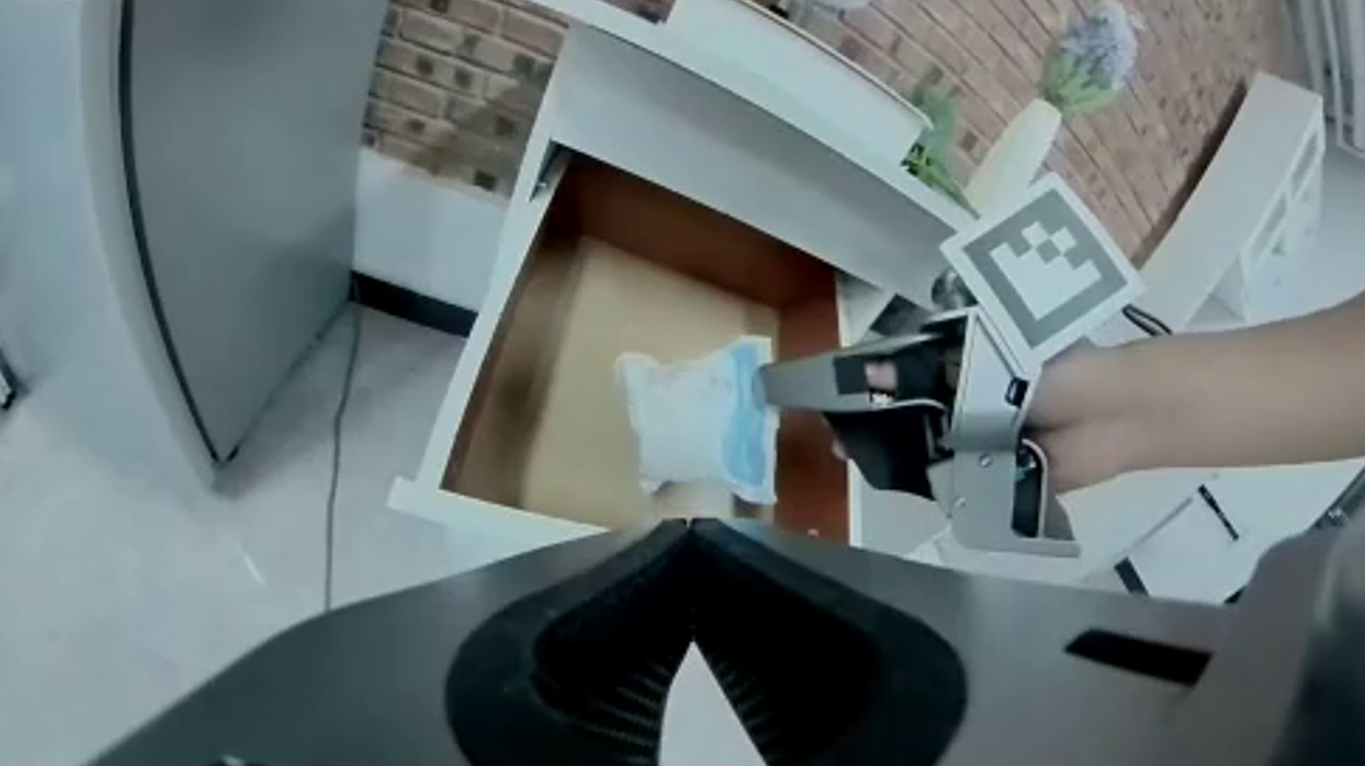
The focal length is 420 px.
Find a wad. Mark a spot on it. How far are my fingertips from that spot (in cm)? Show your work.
Where the fingertips would meet: pixel (706, 517), depth: about 11.0 cm
Wad: pixel (693, 421), depth: about 25.9 cm
Forward = object depth - fingertip depth = 25.9 - 11.0 = 14.9 cm
Right of the fingertips: about 0.2 cm
Down from the fingertips: about 0.8 cm
Total distance = sqrt(forward^2 + right^2 + down^2) = sqrt(14.9^2 + 0.2^2 + 0.8^2) = 14.9 cm
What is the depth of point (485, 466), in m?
0.292
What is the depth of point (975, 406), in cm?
14.8
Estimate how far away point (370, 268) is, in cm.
81.5
